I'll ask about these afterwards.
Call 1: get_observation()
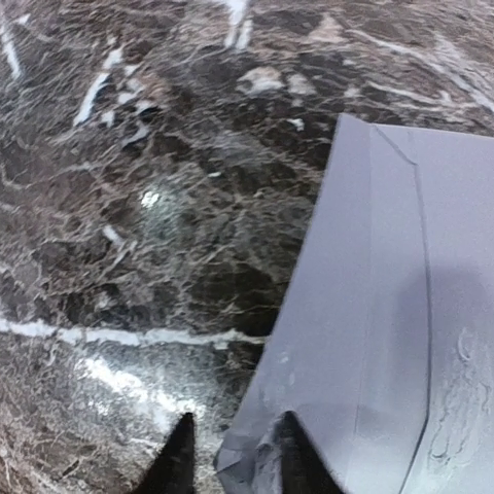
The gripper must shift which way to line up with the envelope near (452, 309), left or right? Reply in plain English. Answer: Right, no doubt.
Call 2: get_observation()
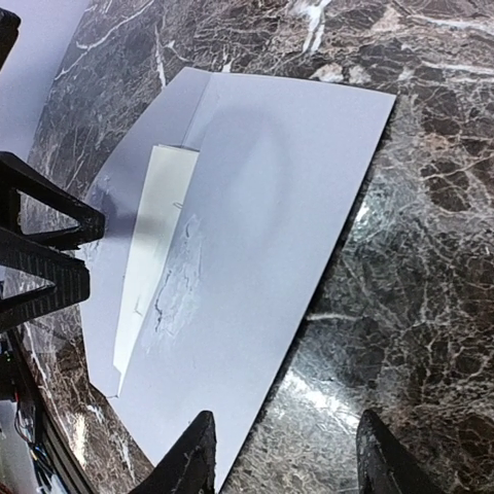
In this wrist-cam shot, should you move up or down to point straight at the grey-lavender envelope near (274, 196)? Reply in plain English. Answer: It's up.
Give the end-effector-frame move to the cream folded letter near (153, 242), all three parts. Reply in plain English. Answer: The move is 7.4 cm left, 0.9 cm up and 10.8 cm forward.
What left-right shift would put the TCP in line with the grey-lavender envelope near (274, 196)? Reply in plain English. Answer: Close to 0.5 cm left.
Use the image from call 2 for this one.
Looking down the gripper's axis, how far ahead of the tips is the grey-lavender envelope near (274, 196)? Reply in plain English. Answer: Around 7.6 cm forward.
